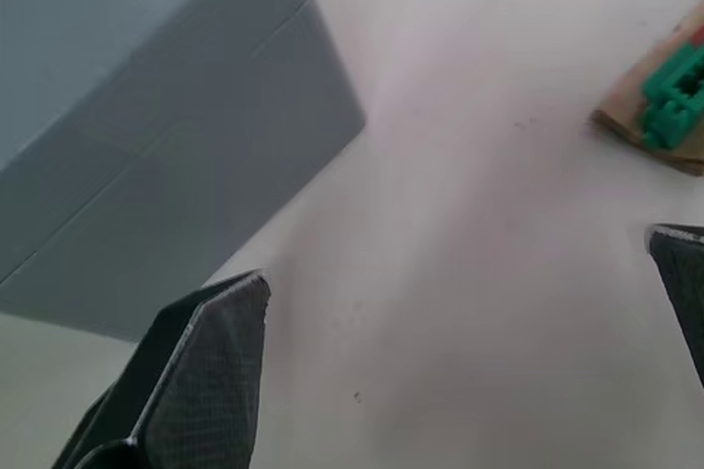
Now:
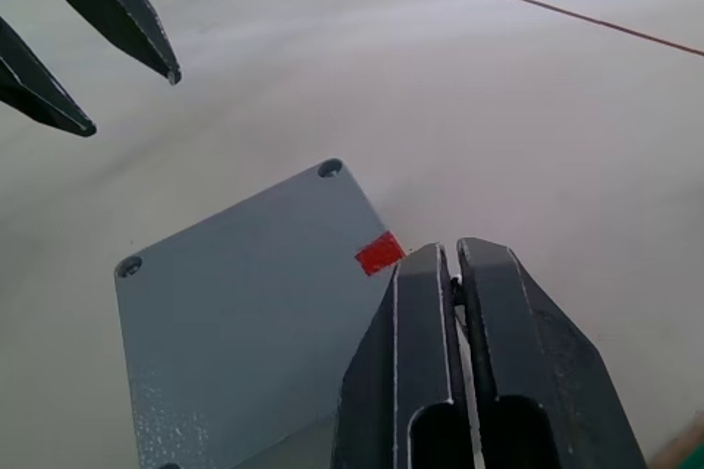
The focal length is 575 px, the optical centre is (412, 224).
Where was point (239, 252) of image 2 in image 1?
out of view
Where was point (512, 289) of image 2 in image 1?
on the gripper
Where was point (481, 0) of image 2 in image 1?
out of view
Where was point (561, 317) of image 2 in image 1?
on the gripper
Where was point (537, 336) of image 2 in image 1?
on the gripper
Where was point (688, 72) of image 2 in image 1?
out of view
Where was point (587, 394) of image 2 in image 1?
on the gripper
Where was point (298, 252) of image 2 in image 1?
out of view
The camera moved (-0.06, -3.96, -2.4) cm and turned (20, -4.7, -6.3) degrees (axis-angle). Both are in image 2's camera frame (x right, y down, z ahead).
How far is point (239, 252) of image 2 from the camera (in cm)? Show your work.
Match in image 1: out of view, so can't triangulate
Estimated depth: about 13.8 cm
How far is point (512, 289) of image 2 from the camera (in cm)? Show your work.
Match in image 1: it moves with the camera, so can't triangulate
Estimated depth: about 8.0 cm
